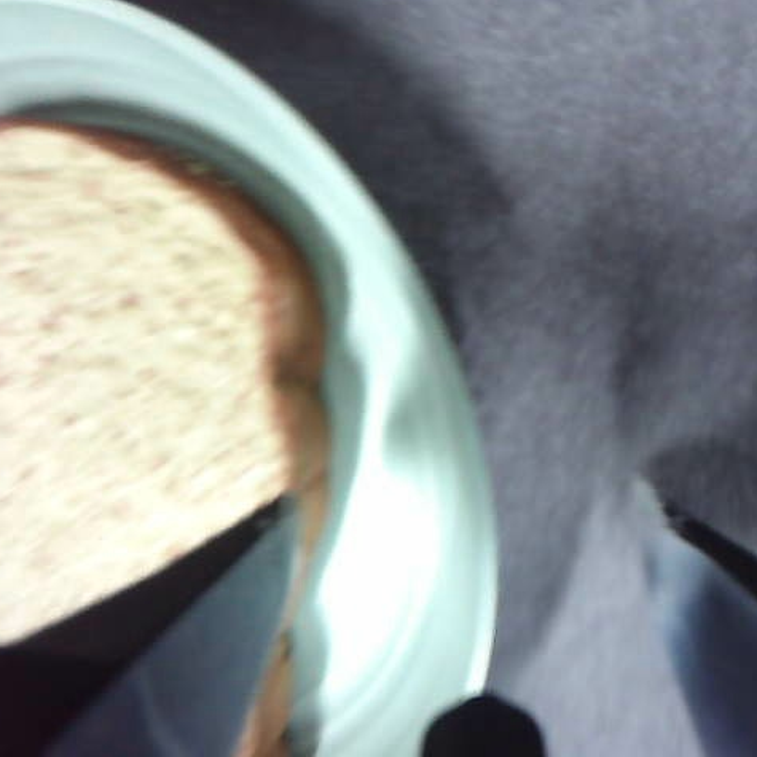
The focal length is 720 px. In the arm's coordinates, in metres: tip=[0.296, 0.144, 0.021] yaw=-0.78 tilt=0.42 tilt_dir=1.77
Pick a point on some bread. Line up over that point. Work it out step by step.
Bread: at (93, 360)
Going straight down, the gripper lands at: (476, 506)
Offset right in the image ≈ -0.080 m
Offset up in the image ≈ 0.024 m
Image right, in the arm's axes = (cos(yaw), sin(yaw)) = (cos(-0.78), sin(-0.78)) = (0.711, -0.703)
Image up, in the arm's axes = (-sin(yaw), cos(yaw)) = (0.703, 0.711)
Move = offset right × image right + offset up × image up = -0.080 × (0.711, -0.703) + 0.024 × (0.703, 0.711) = (-0.040, 0.073) m
Target = tip + move = (0.296, 0.144) + (-0.040, 0.073) = (0.256, 0.217) m
Distance to move = √((-0.040)² + 0.073²) = 0.083 m
Lined up to begin with (within 0.02 m)? 0.083 ≥ 0.02, so no
